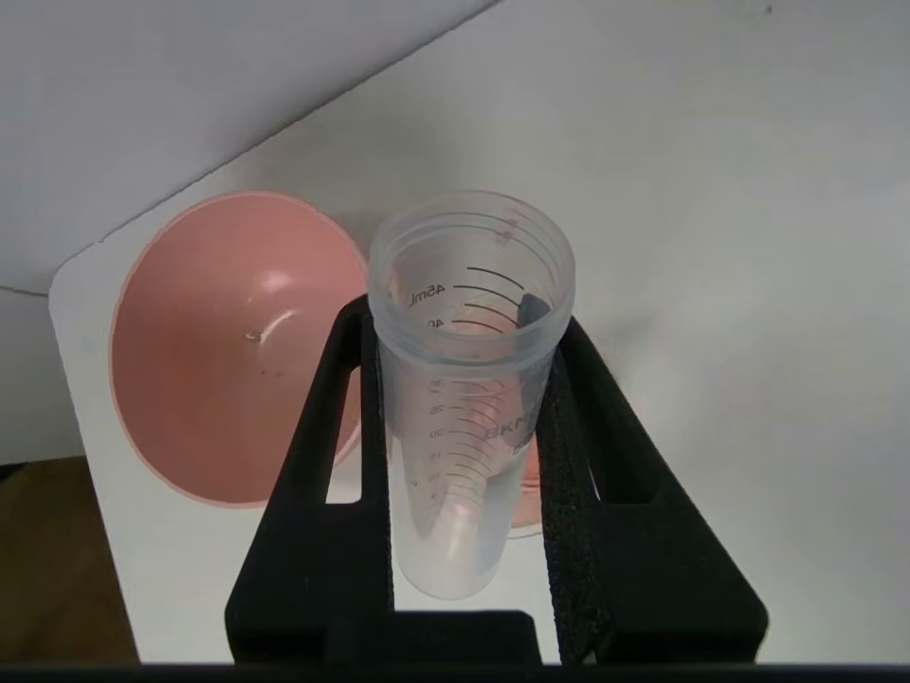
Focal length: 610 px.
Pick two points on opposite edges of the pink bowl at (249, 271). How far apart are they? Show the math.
True span ~ 14.7 cm
Edges: (157, 474), (287, 197)
Span in the image = sqrt((287 - 157)**2 + (474 - 197)**2) = 306 px
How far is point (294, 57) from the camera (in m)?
0.324
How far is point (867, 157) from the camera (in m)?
0.279
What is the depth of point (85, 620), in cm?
132.2
